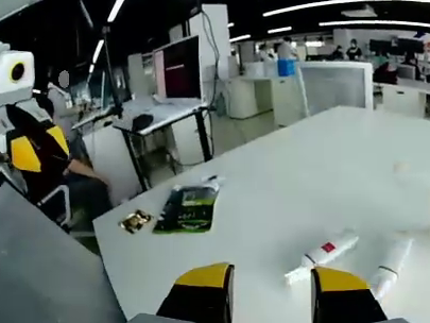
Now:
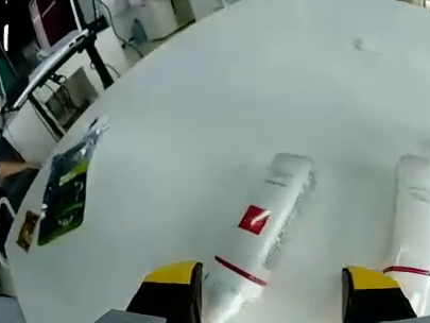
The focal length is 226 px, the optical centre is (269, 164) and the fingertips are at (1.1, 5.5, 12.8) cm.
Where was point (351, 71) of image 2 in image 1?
[386, 186]
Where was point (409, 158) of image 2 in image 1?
[398, 231]
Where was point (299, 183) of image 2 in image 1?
[349, 243]
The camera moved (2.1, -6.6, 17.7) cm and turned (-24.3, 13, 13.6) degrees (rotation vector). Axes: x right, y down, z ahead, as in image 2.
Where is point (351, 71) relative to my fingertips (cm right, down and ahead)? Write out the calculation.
Match in image 1: (386, 186)
Lens distortion: too large to triangulate
Depth: about 25.1 cm
Right of the camera: about 10.2 cm
Down from the camera: about -11.6 cm
Offset = (right, down, depth) - fingertips = (10.2, -11.6, 25.1) - (1.1, 5.5, 12.8) = (9.1, -17.1, 12.3) cm
If I closed now, would that point be between the fingertips? no
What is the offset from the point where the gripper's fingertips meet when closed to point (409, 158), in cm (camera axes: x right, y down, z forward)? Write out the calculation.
Match in image 1: (398, 231)
Lens distortion: too large to triangulate
Depth: about 13.4 cm
Right of the camera: about 9.6 cm
Down from the camera: about -0.4 cm
Offset = (right, down, depth) - fingertips = (9.6, -0.4, 13.4) - (1.1, 5.5, 12.8) = (8.5, -5.9, 0.6) cm
If I closed now, would that point be between the fingertips? no
